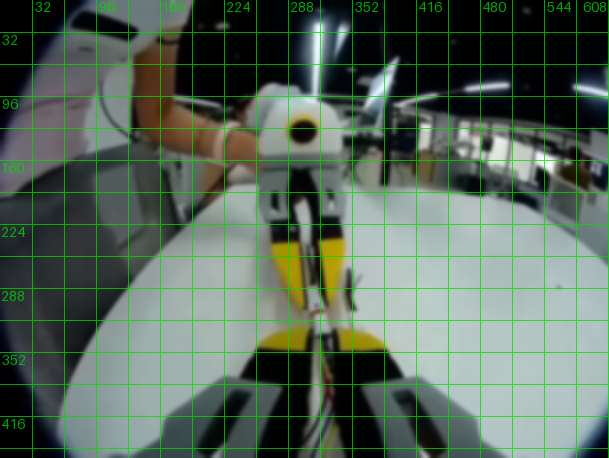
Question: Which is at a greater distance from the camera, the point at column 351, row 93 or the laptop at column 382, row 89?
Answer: The point at column 351, row 93

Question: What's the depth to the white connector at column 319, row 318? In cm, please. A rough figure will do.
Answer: 13 cm

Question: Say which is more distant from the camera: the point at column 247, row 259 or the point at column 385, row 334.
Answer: The point at column 247, row 259

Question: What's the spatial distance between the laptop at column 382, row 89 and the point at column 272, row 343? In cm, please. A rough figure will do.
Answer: 67 cm

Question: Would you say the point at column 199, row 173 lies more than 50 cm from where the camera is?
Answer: Yes

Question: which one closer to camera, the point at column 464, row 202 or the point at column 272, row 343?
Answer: The point at column 272, row 343

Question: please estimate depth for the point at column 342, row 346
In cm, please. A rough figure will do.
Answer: 9 cm

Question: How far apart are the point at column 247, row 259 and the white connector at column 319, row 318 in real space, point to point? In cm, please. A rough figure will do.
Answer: 14 cm

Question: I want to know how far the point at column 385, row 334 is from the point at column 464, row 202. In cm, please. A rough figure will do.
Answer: 57 cm

